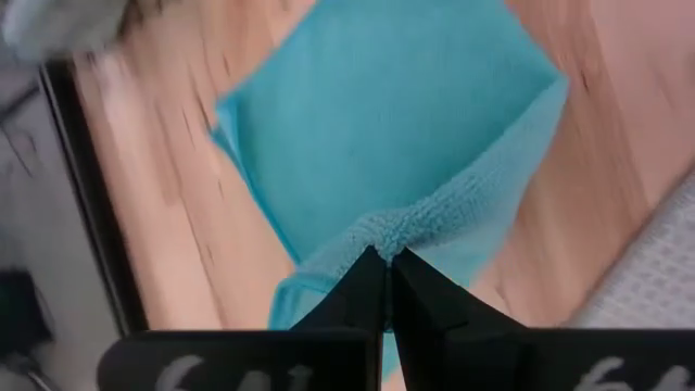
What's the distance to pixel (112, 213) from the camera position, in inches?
13.4 in
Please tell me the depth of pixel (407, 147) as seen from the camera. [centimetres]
21.3 cm
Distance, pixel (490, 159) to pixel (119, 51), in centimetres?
32.5 cm
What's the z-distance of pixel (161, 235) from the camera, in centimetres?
31.7 cm
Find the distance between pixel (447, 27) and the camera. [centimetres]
19.4 cm
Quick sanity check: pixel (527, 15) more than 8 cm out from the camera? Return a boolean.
true
